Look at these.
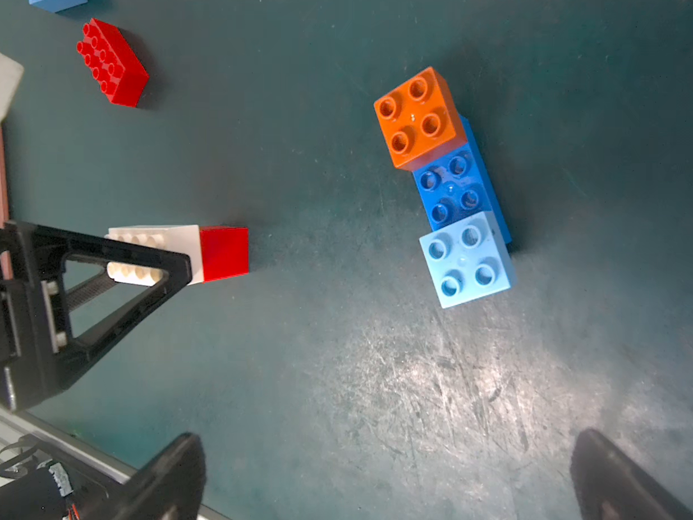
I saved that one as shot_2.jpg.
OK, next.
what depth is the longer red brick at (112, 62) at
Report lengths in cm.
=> 31.1 cm
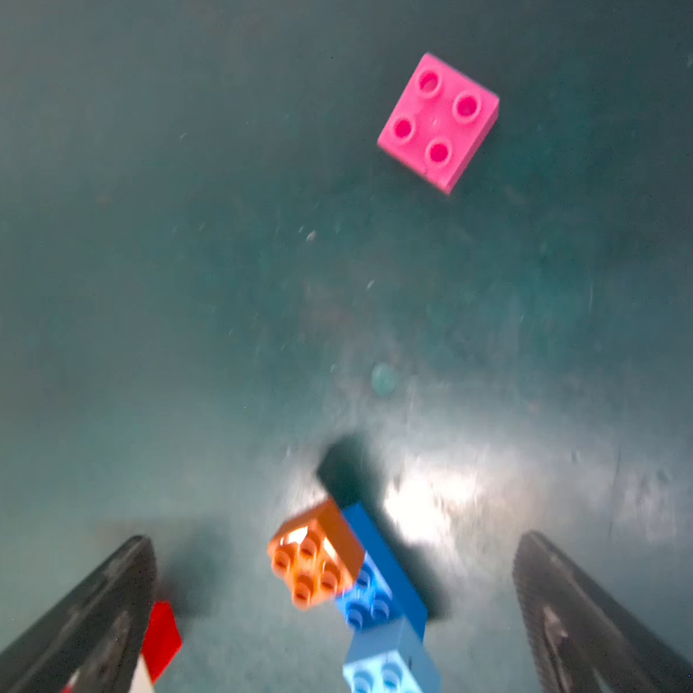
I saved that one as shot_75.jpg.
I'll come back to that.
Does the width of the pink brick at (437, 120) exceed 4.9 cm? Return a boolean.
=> False
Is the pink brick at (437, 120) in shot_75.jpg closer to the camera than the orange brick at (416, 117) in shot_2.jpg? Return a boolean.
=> True
